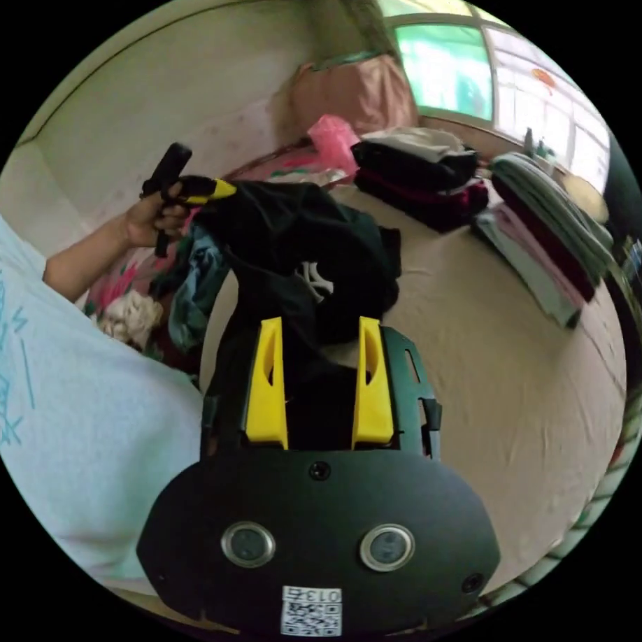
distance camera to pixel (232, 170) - 69.6 inches
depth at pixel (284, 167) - 51.8 inches
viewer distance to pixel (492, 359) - 10.6 inches
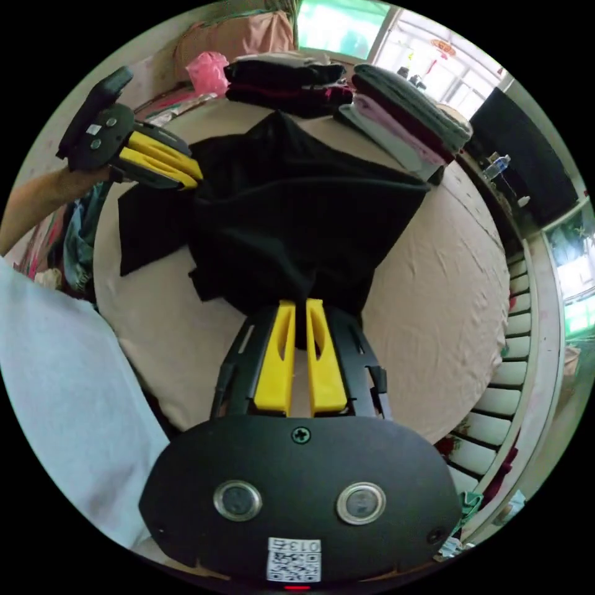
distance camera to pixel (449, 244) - 12.7 inches
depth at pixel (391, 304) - 10.4 inches
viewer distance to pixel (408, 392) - 9.5 inches
